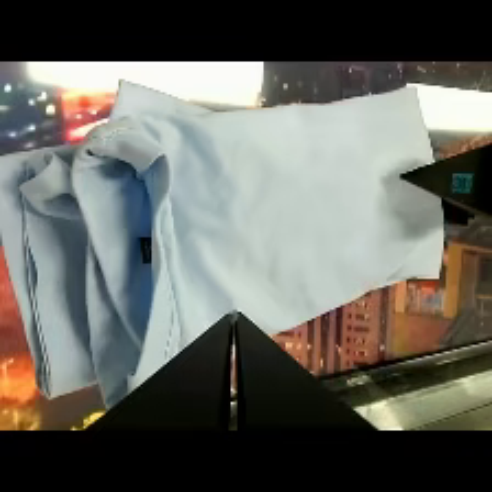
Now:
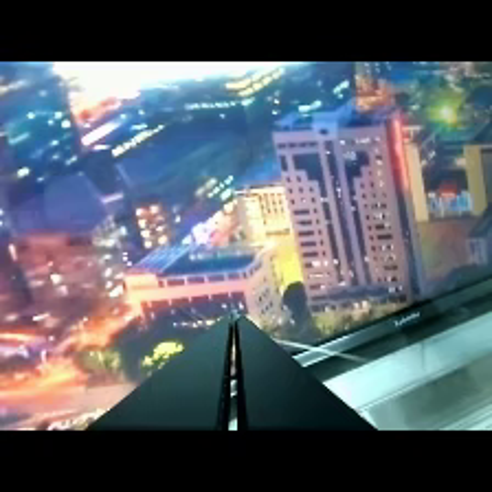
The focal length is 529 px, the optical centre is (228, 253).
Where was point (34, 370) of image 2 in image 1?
out of view
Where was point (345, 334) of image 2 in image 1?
hidden
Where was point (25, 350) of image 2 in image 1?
out of view
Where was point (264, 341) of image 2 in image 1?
on the gripper
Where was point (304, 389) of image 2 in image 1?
on the gripper
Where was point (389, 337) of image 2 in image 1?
hidden
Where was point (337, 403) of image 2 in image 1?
on the gripper
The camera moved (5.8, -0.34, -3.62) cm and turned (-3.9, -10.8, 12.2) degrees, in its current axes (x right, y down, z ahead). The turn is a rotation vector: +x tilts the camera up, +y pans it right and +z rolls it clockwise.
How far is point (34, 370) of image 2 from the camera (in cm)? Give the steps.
In image 1: out of view, so can't triangulate
Estimated depth ≈ 37.9 cm
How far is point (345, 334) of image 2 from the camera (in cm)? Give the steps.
In image 1: hidden, so can't triangulate
Estimated depth ≈ 46.1 cm
